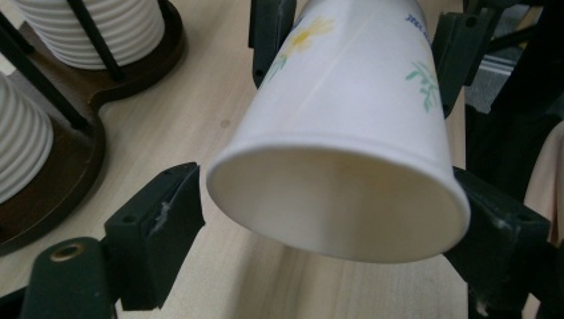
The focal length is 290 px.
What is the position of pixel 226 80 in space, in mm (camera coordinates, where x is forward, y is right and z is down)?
(200, -39, -55)

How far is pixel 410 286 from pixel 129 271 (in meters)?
0.13

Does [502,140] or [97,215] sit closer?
[97,215]

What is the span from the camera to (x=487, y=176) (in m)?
0.22

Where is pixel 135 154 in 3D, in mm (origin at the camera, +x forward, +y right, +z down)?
(168, -86, -3)

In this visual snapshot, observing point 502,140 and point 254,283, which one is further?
point 502,140

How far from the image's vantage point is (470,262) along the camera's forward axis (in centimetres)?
6.9

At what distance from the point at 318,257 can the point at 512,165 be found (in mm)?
185

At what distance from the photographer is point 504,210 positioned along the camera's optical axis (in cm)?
6.3

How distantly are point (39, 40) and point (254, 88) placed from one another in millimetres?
145

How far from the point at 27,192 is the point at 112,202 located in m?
0.04

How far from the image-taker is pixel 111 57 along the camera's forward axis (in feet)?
0.55

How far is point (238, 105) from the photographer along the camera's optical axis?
0.19 meters

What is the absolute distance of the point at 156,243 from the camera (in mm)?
67

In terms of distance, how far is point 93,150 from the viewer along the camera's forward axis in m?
0.16

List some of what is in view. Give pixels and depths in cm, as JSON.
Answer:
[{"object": "paper cup", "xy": [353, 100], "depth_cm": 5.5}]

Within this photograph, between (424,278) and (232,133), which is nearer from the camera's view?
(424,278)

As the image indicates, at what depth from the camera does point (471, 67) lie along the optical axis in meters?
0.09
